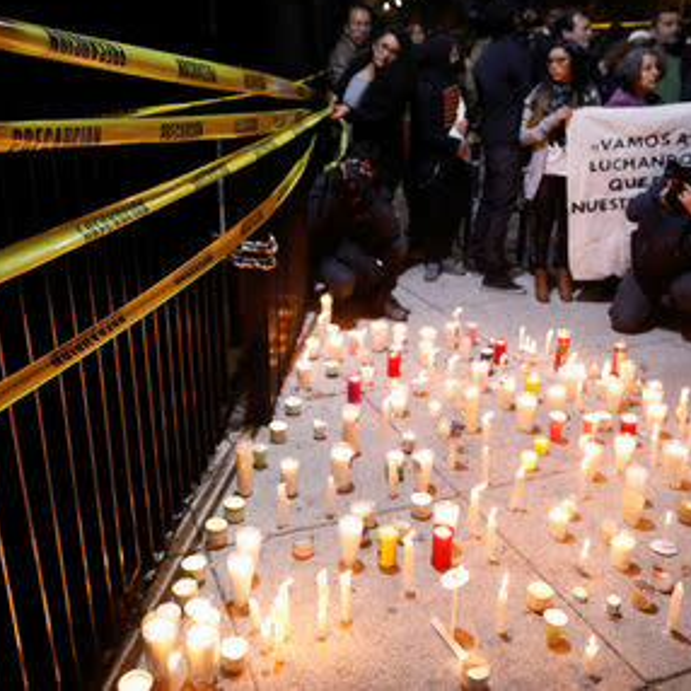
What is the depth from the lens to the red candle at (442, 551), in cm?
292.0
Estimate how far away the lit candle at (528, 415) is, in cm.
416.4
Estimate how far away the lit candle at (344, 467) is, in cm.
351.6
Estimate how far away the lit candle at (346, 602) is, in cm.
264.1
